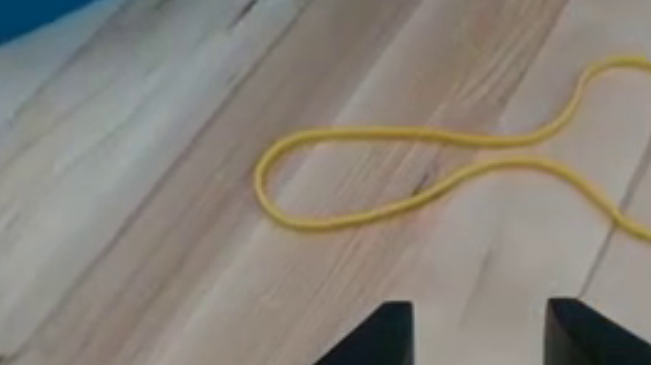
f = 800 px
the spot at pixel x=250, y=336 depth (from camera) - 211 mm
the spot at pixel x=274, y=117 camera distance - 250 mm
the spot at pixel x=274, y=11 distance from the spot at pixel x=440, y=260 - 108 mm
camera depth of the spot at pixel x=491, y=336 - 206 mm
camera distance the spot at pixel x=65, y=92 minus the spot at pixel x=440, y=260 - 42 mm
the spot at pixel x=274, y=149 distance from the spot at pixel x=250, y=336 - 60 mm
the spot at pixel x=65, y=92 → the spot at pixel x=274, y=117 length - 67 mm
the spot at pixel x=274, y=149 depth from viewpoint - 243 mm
